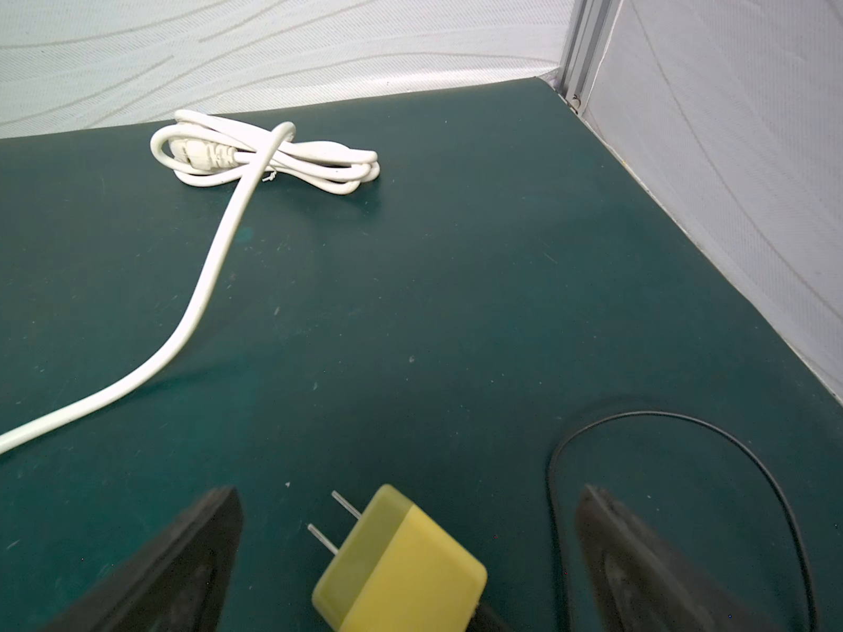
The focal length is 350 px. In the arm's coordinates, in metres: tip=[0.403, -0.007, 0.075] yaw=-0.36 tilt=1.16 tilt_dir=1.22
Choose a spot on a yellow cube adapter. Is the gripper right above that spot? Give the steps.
Yellow cube adapter: at (399, 580)
Where the gripper would land: (397, 537)
Error right in the image ≈ 0.001 m
Error up in the image ≈ -0.010 m
Image right, in the arm's axes = (cos(yaw), sin(yaw)) = (cos(-0.36), sin(-0.36)) = (0.936, -0.352)
Image up, in the arm's axes = (-sin(yaw), cos(yaw)) = (0.352, 0.936)
Move = error right · image right + error up · image up = 0.001 · (0.936, -0.352) + (-0.010) · (0.352, 0.936) = (-0.003, -0.010) m
New position = tip + move = (0.403, -0.007) + (-0.003, -0.010) = (0.400, -0.017) m
Distance to move = √((-0.003)² + (-0.010)²) = 0.010 m
Lined up (within 0.02 m)? 0.010 < 0.02, so yes
